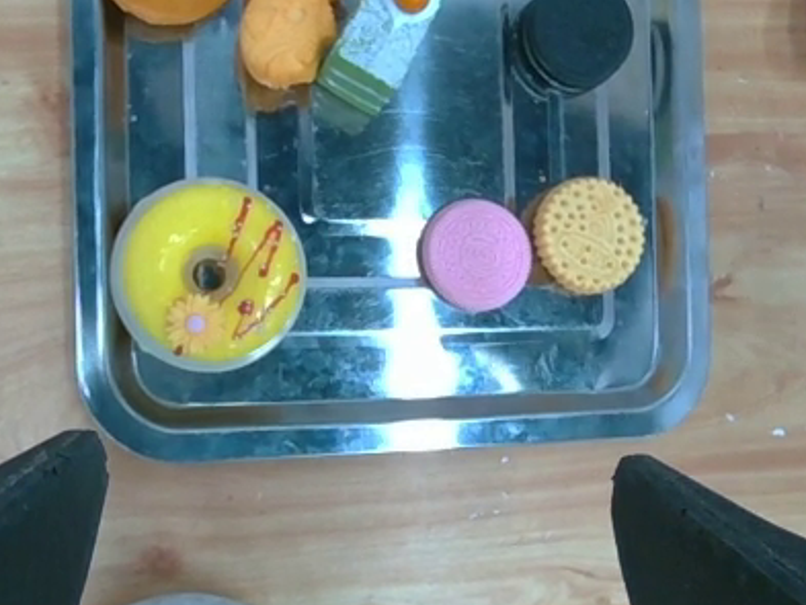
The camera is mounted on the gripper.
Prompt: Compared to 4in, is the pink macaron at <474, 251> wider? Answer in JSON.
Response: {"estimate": false}

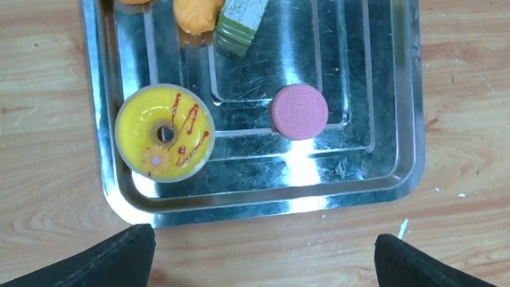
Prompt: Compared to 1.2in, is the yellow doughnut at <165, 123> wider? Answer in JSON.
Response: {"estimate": true}

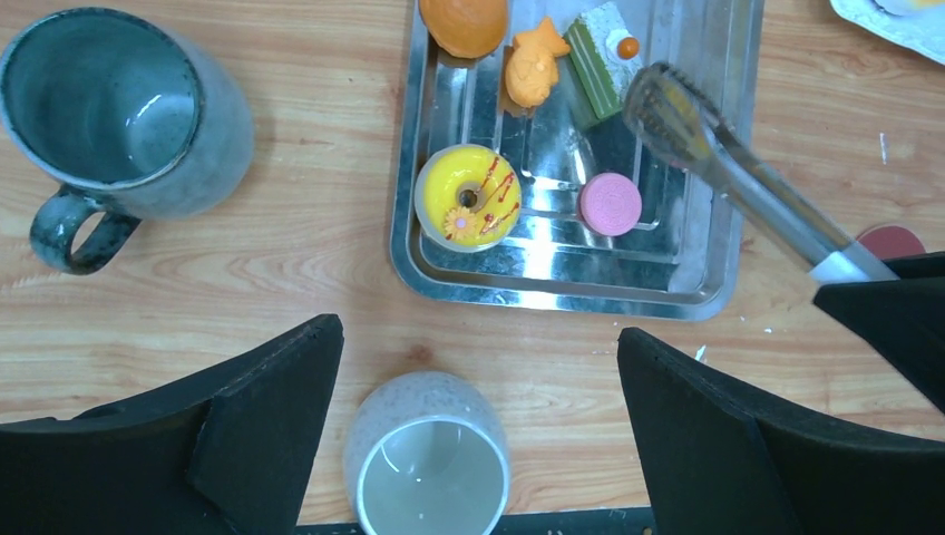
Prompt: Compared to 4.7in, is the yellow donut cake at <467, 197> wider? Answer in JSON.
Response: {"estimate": false}

